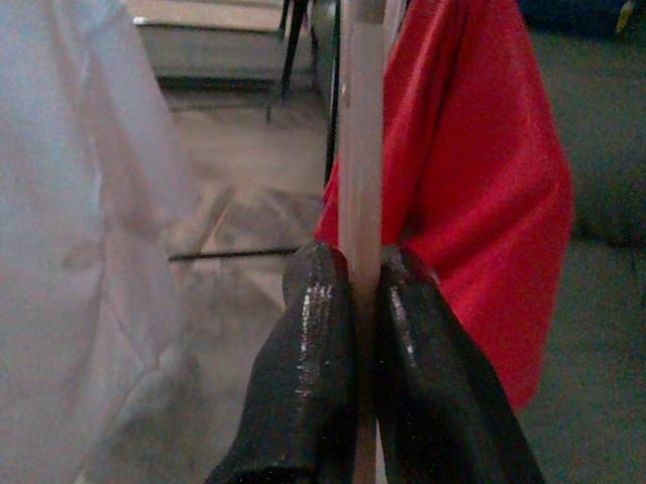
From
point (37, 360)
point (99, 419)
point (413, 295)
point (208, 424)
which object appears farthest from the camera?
point (208, 424)

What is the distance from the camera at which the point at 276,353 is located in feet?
0.205

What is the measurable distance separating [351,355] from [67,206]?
37.7 cm

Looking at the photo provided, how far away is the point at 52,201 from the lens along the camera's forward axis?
0.347 m

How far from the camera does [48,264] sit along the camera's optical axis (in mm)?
366

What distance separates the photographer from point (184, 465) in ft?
2.211

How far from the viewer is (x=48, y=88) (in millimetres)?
319

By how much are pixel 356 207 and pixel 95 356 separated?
503mm

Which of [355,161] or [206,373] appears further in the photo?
[206,373]

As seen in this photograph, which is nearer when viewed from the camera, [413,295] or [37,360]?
[413,295]

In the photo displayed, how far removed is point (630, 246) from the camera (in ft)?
1.467

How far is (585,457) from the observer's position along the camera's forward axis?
1.153 feet

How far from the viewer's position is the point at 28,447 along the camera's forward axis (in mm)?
435

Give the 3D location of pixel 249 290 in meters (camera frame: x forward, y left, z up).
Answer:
(0.899, 0.162, -0.115)

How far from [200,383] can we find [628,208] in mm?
715

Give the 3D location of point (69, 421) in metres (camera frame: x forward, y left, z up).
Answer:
(0.483, 0.300, -0.217)

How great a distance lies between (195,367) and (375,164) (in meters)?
0.797

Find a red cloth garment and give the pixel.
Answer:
[474, 192]
